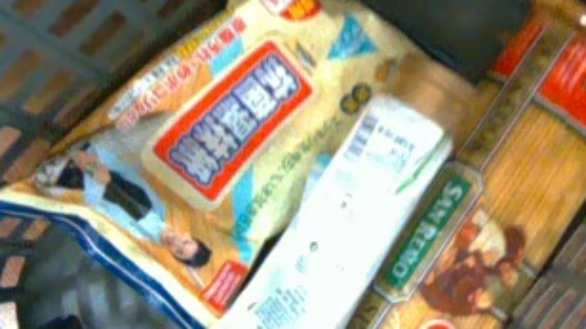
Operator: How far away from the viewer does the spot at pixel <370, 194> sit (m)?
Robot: 0.293 m
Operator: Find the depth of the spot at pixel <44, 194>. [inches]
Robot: 12.5 in
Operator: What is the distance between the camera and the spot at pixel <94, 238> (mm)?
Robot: 327 mm
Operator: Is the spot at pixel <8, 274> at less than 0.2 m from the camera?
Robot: no
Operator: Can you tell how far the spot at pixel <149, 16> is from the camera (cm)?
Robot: 31.0 cm
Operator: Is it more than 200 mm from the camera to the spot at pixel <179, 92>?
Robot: yes
